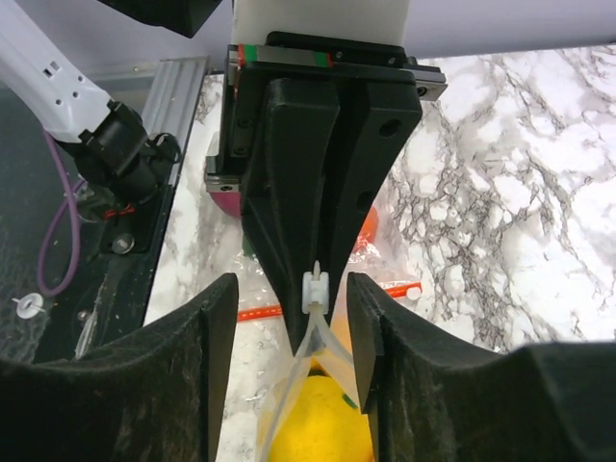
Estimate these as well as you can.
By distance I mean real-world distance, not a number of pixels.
Tell me the distance between point (580, 32) and point (551, 101). A rough figure will do.
Roughly 0.17 m in a straight line.
depth of point (88, 86)
A rough figure will do.
Around 0.39 m.
how far between point (131, 207) and point (88, 86)
A rough figure will do.
Straight line: 0.18 m.
From where the camera stands, is point (580, 32) or point (240, 223) closer?
It looks like point (240, 223) is nearer.
At what distance from the camera does point (131, 207) appear? A rough figure will do.
Approximately 0.52 m.
distance from camera to point (86, 38)? A rough figure will do.
The camera is 0.65 m from point (86, 38).
